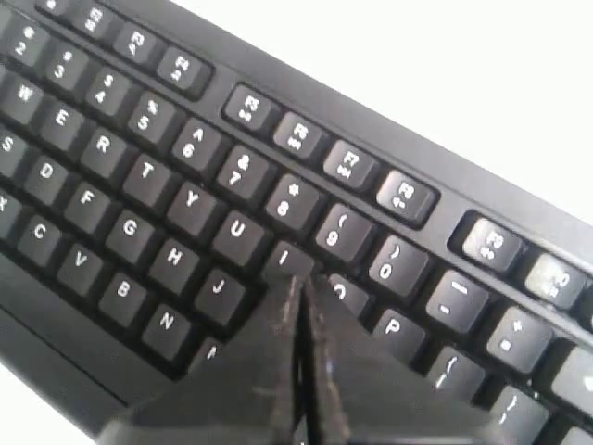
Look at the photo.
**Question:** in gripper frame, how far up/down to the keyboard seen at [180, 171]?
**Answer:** up 2.9 cm

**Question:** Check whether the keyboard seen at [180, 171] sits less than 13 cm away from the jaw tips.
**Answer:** yes

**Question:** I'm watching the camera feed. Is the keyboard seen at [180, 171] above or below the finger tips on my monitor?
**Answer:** above

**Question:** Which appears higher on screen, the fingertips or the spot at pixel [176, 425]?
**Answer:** the fingertips

